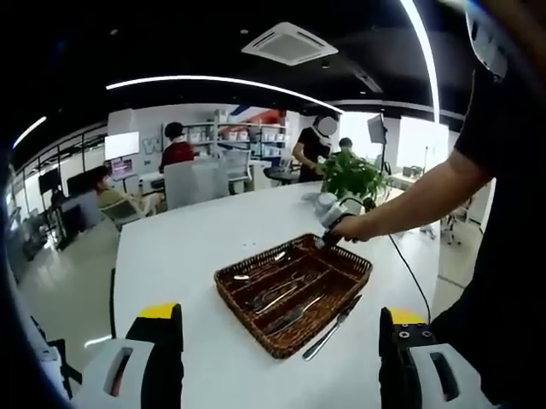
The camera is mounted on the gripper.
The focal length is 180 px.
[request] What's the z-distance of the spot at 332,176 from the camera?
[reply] 85.6 centimeters.
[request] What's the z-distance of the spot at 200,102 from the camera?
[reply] 401.6 centimeters.
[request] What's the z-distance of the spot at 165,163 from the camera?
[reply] 174.4 centimeters.
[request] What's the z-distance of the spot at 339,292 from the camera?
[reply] 41.0 centimeters.
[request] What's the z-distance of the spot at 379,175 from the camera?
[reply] 79.5 centimeters.
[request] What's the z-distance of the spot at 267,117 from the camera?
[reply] 532.5 centimeters.
